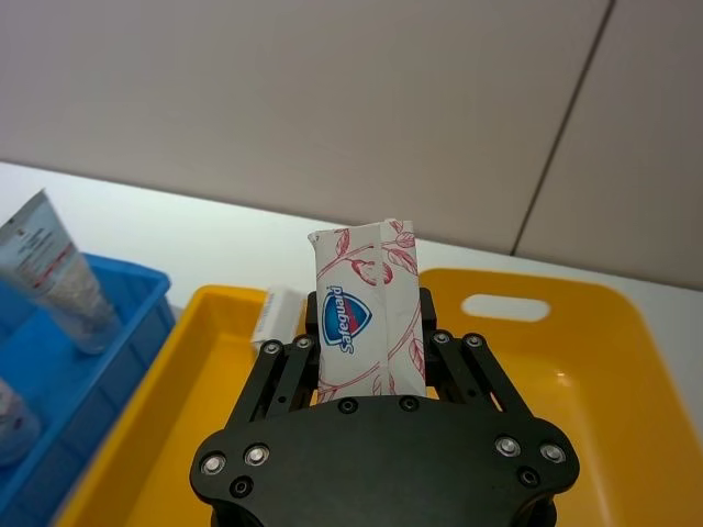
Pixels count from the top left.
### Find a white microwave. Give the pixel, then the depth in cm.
not in the image

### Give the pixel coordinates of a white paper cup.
no white paper cup visible

